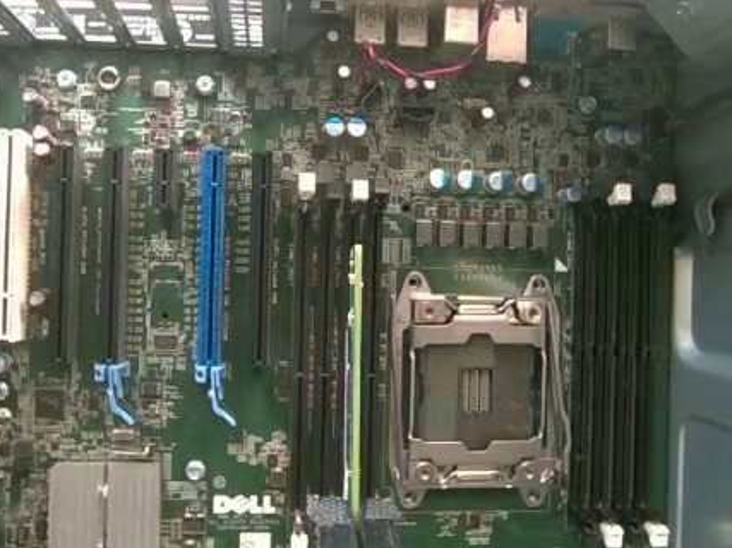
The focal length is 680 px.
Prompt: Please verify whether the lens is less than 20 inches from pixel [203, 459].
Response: yes

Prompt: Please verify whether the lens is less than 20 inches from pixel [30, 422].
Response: yes

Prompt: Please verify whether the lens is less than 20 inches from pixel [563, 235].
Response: yes

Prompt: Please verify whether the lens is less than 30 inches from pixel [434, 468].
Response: yes

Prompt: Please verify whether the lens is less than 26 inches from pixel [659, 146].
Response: yes

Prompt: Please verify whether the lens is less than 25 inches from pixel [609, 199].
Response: yes

